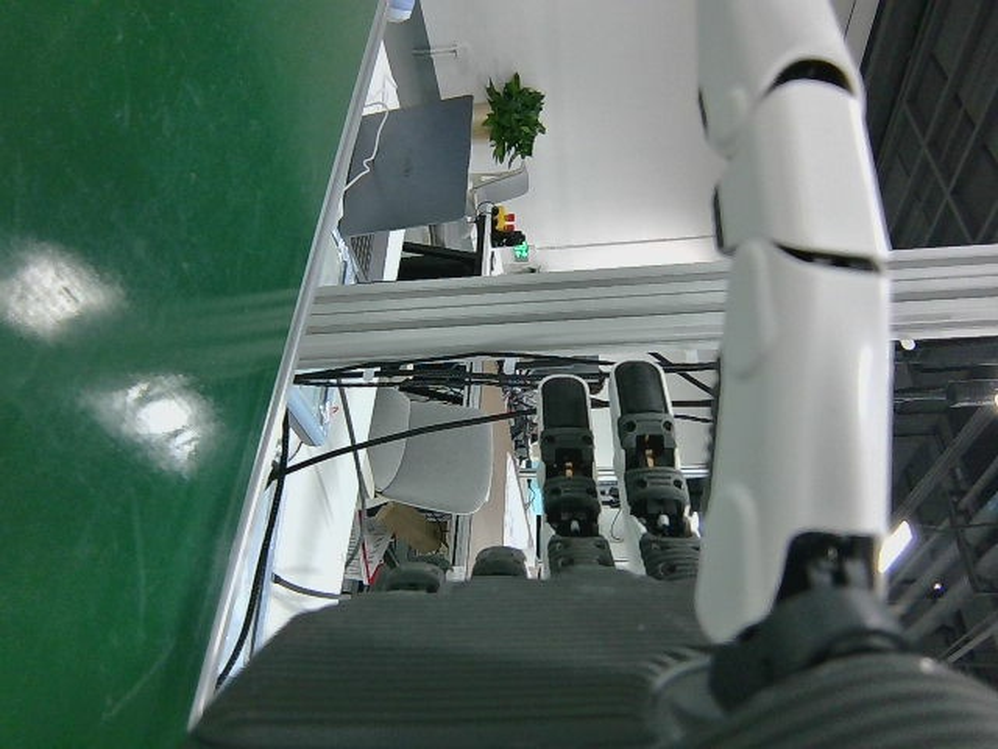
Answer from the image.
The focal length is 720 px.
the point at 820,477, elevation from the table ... 16.1 cm
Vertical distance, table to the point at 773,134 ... 16.1 cm
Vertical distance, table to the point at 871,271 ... 16.8 cm
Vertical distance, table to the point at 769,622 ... 15.5 cm
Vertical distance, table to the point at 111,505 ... 0.0 cm
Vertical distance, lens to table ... 13.7 cm
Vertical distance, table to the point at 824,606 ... 16.0 cm
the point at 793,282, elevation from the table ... 16.0 cm
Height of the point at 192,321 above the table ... 0.0 cm
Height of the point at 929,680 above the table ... 16.7 cm
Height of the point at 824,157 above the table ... 16.5 cm
